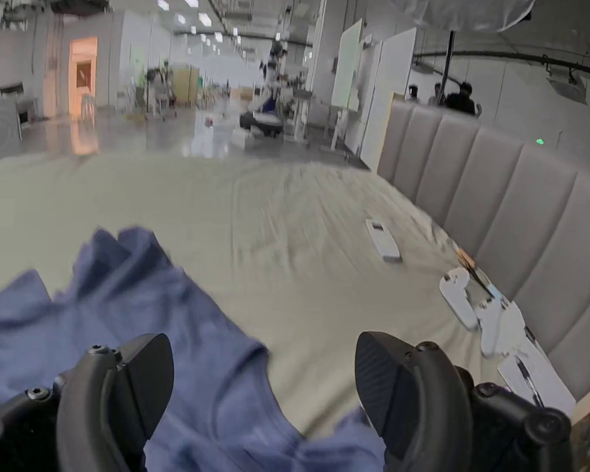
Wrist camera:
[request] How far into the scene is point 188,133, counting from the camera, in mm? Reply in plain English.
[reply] The distance from the camera to point 188,133 is 3502 millimetres.
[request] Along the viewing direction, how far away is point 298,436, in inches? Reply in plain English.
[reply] The estimated depth of point 298,436 from the camera is 7.9 inches.
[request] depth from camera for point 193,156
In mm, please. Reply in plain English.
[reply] The camera is separated from point 193,156 by 863 millimetres.
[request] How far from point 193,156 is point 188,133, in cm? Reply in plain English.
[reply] The 3D distance between point 188,133 and point 193,156 comes to 323.2 centimetres.
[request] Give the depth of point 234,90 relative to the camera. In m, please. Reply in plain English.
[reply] Along the camera's viewing axis, point 234,90 is 5.813 metres out.
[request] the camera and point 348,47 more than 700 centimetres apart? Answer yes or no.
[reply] no
